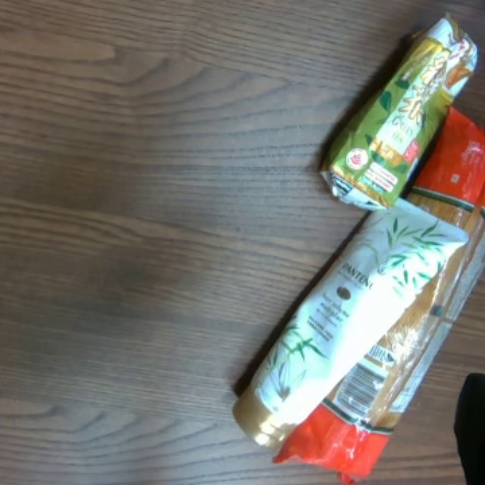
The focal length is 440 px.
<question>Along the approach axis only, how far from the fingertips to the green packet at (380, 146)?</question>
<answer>23.0cm</answer>
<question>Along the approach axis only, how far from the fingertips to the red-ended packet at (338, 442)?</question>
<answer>16.2cm</answer>
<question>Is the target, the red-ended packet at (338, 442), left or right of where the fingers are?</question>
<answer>Right</answer>
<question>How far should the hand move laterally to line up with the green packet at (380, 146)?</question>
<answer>Right by 11.2cm</answer>
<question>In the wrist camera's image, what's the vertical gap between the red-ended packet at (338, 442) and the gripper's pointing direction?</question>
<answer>Down by 21.1cm</answer>
